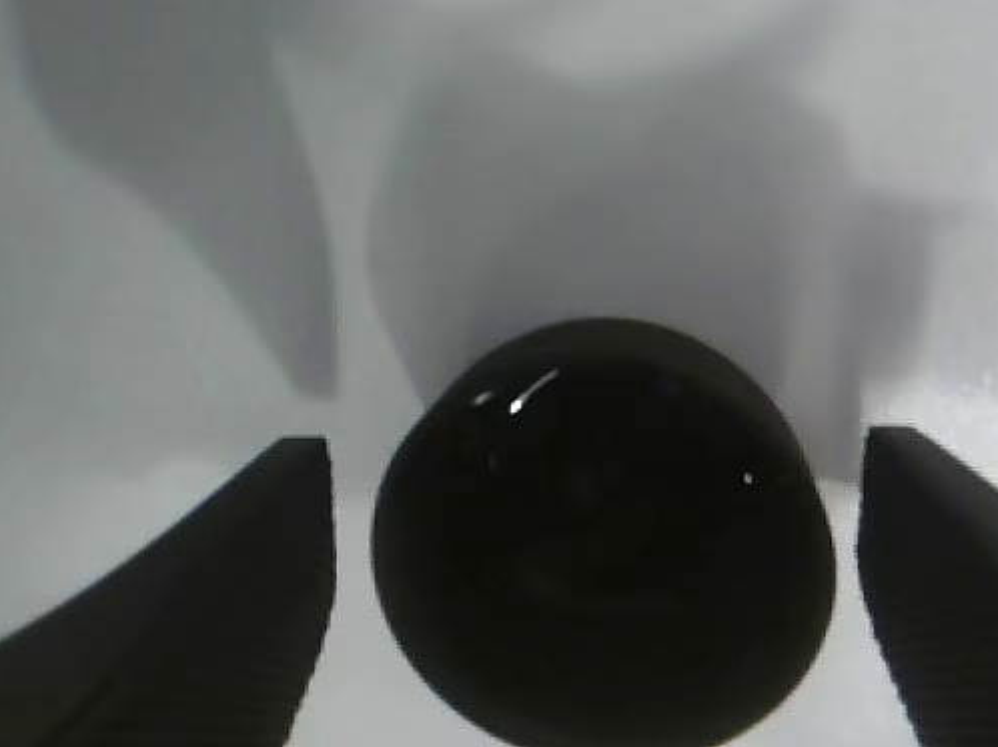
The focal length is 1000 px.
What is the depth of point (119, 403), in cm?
13.9
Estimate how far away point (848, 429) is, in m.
0.126
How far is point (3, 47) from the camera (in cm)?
13.1
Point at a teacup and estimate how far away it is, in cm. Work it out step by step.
Position in the image: (600, 559)
Edge pixels: (373, 533), (830, 533)
Size in the image = 830 - 373 = 457 px
True size ~ 5.0 cm
Distance from the camera = focal length * true size / size in the image = 1000 * 5.0 / 457 = 10.9 cm
